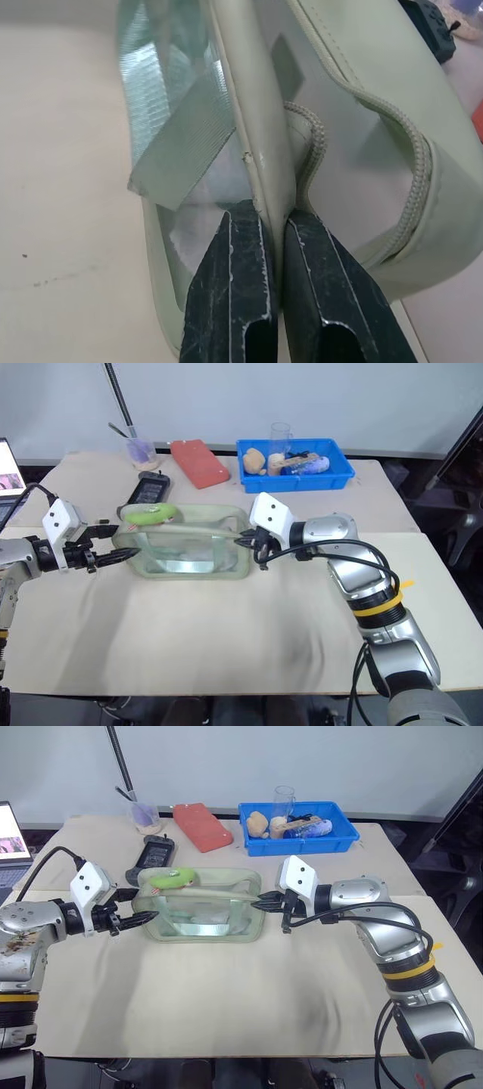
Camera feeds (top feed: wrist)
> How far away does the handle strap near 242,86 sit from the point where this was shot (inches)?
Looks like 3.5 inches.
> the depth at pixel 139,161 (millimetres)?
140 millimetres or so.
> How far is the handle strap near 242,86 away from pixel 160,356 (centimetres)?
My estimate is 16.7 centimetres.
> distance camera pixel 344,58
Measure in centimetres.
Roughly 11.5 centimetres from the viewpoint.
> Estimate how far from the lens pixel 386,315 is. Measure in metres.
That's 0.063 metres.
